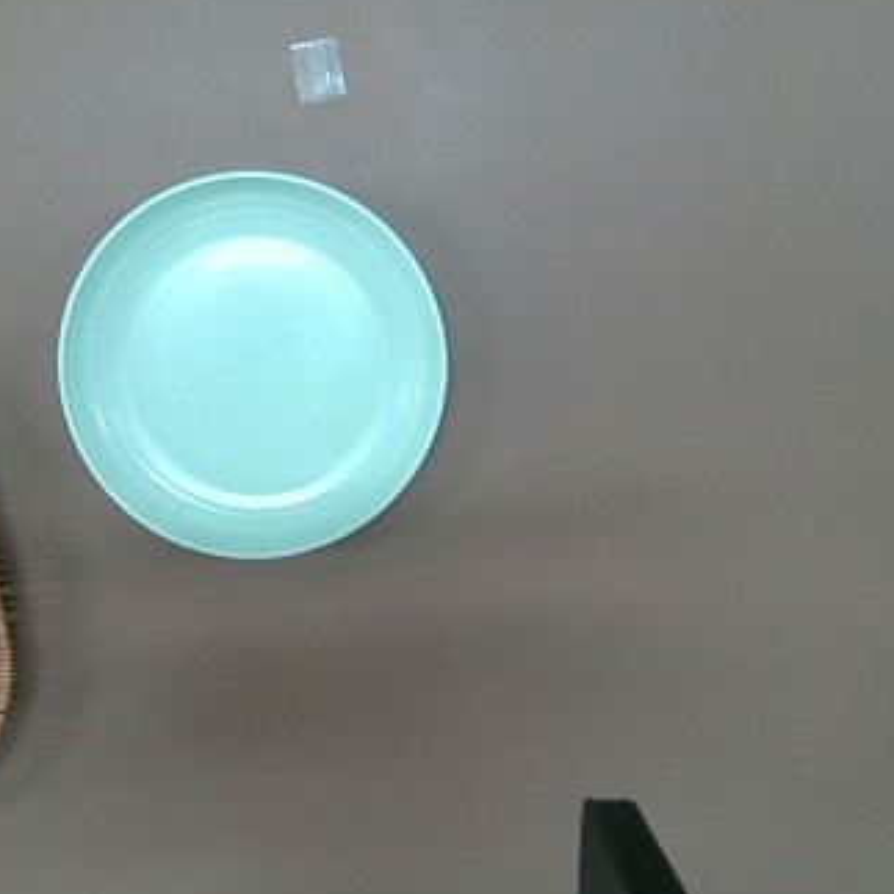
the pale mint-green plate at <256, 361> L/R:
Left
TCP vertical move in camera frame for the pale mint-green plate at <256, 361>:
Up
